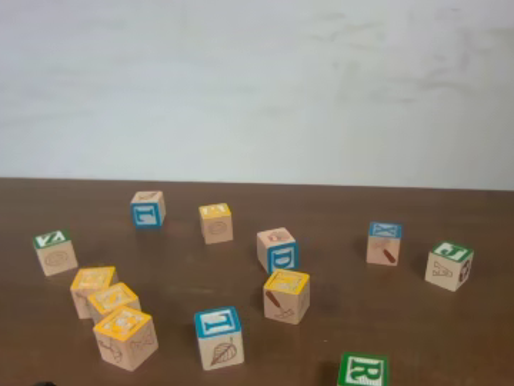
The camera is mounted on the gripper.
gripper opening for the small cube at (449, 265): 3.6 cm
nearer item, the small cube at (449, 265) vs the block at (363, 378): the block
